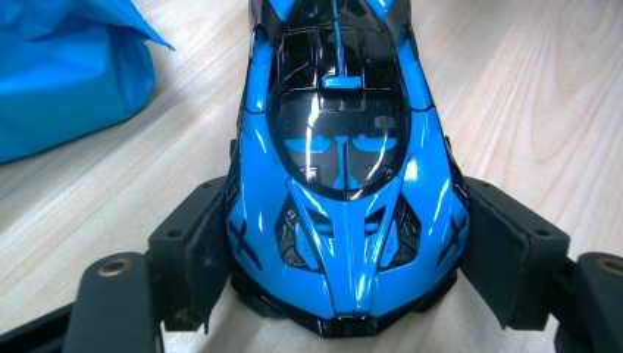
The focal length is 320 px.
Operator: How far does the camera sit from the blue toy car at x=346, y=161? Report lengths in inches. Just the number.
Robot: 3.2
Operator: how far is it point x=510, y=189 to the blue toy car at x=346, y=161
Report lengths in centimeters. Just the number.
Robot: 7.3
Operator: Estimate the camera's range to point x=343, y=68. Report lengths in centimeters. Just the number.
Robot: 8.9
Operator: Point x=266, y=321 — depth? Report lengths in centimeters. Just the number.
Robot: 9.3
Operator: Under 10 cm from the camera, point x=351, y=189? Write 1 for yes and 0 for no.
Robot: 1
